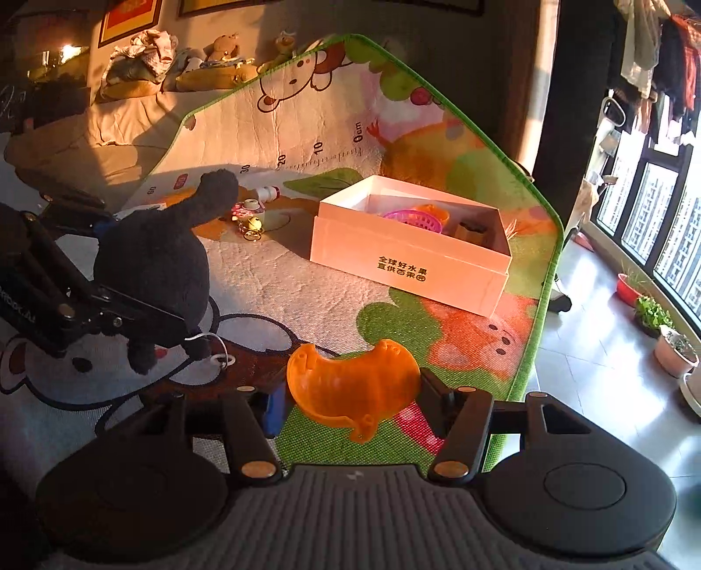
foreground pick, the point at column 362, row 385 vs the point at column 338, row 42:
The point at column 362, row 385.
camera depth of the point at column 84, row 213:
16.7 centimeters.
the point at column 121, row 152 depth from viewpoint:
116.0 centimeters.
3D dist the point at column 338, row 42 to the point at column 387, row 146:
30.2 centimeters.
depth reading for the point at column 387, row 146:
58.9 centimeters.
depth to the point at column 384, row 109:
57.6 centimeters.
camera-to-point at column 466, row 98 distance:
103.1 centimeters.
estimated 3D distance, the point at column 466, row 98 to the point at column 384, row 109:
69.7 centimeters.
